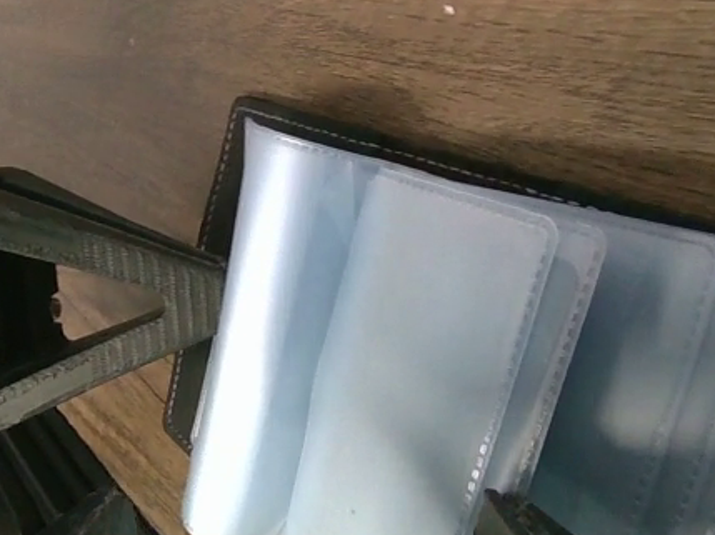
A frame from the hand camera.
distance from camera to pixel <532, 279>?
Its depth is about 3.7 inches.
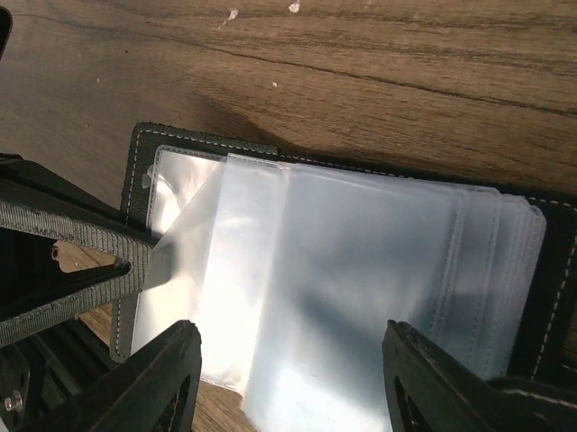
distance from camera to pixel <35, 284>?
Its depth is about 5.7 inches.
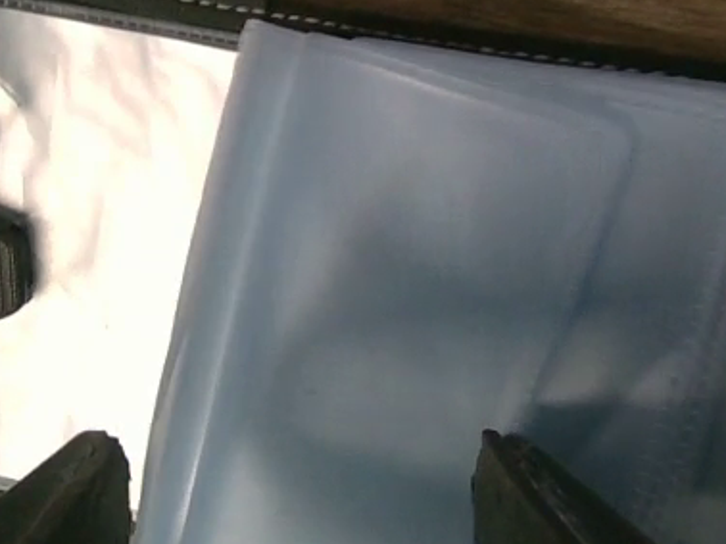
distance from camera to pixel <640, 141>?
Its depth is about 3.8 inches.
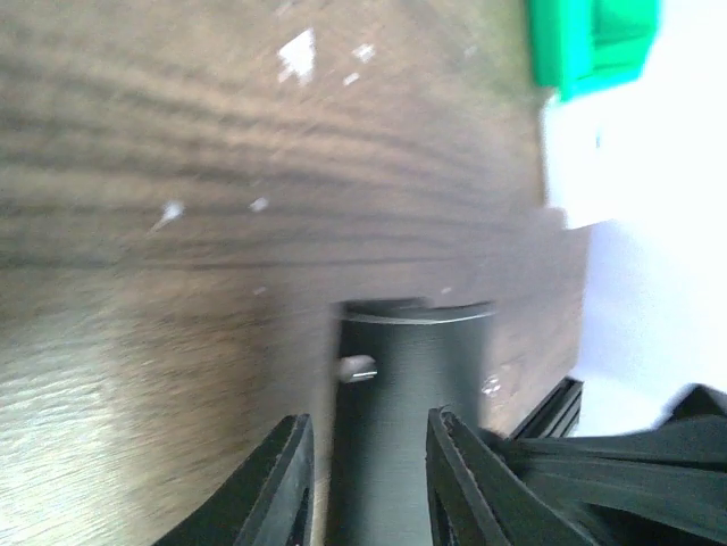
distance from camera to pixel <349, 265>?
Its depth is about 7.9 inches.
